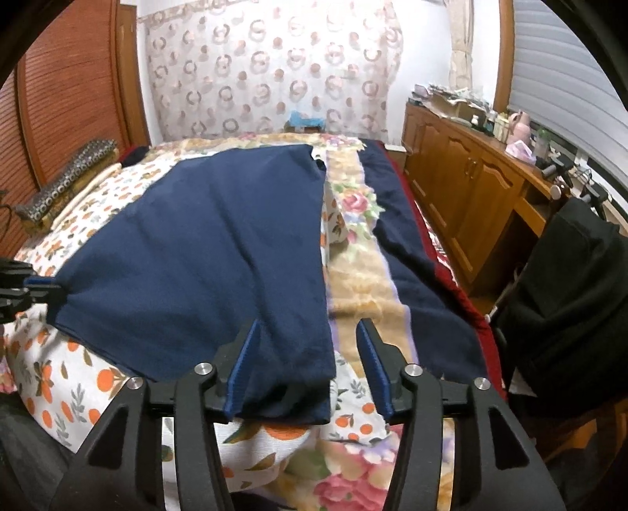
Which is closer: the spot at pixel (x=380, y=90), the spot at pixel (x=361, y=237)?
spot at pixel (x=361, y=237)
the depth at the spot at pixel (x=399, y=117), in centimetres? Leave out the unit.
178.3
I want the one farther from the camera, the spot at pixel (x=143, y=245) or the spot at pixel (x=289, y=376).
spot at pixel (x=143, y=245)
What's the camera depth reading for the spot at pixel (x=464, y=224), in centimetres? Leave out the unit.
112.9
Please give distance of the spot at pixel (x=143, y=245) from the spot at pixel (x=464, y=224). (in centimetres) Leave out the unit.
140.0
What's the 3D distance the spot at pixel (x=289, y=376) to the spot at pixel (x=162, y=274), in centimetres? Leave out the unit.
11.8
